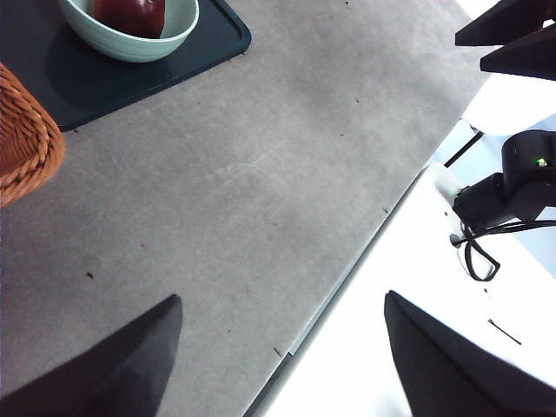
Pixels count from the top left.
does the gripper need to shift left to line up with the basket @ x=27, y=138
Yes
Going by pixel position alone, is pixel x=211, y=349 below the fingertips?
Yes
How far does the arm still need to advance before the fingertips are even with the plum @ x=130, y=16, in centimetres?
27.0 centimetres
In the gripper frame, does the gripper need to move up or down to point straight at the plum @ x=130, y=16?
Up
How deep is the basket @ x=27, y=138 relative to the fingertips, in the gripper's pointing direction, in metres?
0.146 metres
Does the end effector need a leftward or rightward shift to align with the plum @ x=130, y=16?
Left
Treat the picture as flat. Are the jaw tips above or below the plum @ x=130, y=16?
Below
